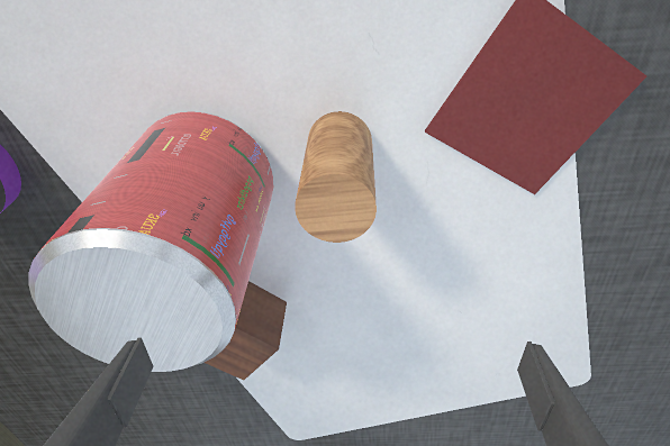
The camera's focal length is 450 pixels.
Centering the tool tip on the tile located at [533, 93] calls for a sideways translation of 3.7 in to the right.
Looking through the camera, the cylinder located at [337, 179] is about 7.1 in away.
The horizontal offset in the image from the tool tip to the can located at [160, 245] is 2.3 in to the left.
Right now, the cube located at [253, 334] is 6.2 in from the gripper tips.
